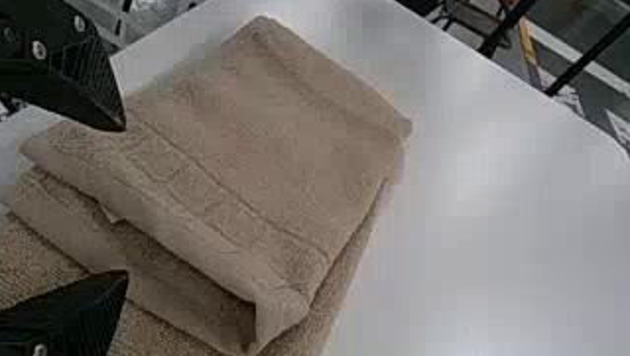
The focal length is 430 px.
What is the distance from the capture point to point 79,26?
0.144 meters

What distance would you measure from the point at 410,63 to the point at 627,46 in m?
7.347

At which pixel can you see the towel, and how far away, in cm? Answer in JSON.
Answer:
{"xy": [262, 132], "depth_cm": 31.0}

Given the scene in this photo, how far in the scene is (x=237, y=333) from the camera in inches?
7.96

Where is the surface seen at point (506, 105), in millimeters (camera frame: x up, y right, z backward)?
(98, 258, -604)

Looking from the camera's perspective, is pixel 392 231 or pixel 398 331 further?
pixel 392 231

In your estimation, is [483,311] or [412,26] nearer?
[483,311]

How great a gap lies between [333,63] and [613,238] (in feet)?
1.184

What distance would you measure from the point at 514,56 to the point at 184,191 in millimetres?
4209

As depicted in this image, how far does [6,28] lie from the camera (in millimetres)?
113

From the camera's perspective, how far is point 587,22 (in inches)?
244.45

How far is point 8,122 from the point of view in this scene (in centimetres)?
23.4

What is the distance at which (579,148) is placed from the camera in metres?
0.617

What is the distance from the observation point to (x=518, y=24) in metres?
4.609

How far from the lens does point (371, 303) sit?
10.59 inches

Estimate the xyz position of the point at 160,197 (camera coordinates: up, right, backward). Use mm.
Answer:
(-11, -83, -223)

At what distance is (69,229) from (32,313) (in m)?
0.077

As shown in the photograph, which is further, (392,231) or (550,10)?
(550,10)
